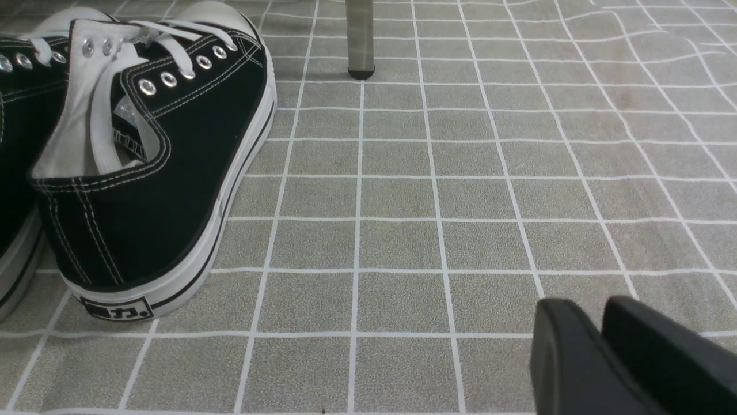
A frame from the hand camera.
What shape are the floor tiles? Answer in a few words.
Square
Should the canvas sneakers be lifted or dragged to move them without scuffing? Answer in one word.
Lifted
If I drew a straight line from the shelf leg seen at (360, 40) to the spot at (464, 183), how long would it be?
About 0.154 meters.
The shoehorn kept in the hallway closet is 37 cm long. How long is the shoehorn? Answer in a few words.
37 cm
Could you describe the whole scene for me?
A pair of black sneakers with white laces and white soles sits at the left on a grey tiled floor with pale grout lines. A grey leg with a dark foot stands on the tiles at the top. Part of a dark gripper shows at the bottom right.
